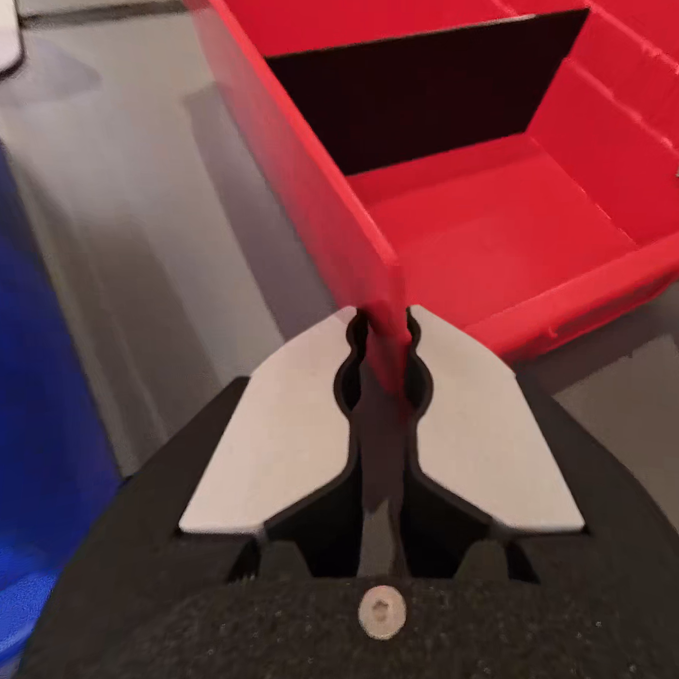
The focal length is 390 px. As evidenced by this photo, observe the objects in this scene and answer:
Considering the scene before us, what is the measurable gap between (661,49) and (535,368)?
0.173 meters

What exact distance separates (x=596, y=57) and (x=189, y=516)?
291mm

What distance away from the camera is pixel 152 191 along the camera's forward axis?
0.240 metres

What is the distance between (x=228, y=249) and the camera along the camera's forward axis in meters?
0.219

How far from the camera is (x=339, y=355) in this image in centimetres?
10.2

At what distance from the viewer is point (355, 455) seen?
7.4 cm

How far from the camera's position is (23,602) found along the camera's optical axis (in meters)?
0.103

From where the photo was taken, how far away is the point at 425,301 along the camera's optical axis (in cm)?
20.0

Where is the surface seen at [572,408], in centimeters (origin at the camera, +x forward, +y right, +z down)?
(17.3, 11.2, 3.3)

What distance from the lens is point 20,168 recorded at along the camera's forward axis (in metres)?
0.246

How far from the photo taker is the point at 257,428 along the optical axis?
0.083 meters

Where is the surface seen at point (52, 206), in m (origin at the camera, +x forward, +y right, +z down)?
(0.233, -0.151, -0.071)

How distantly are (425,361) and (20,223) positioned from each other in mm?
214

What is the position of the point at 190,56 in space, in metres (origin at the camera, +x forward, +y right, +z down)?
(0.306, -0.106, -0.208)

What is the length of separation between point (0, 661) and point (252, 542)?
0.086m

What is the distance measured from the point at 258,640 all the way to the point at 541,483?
0.049 metres

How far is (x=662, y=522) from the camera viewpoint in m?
0.056
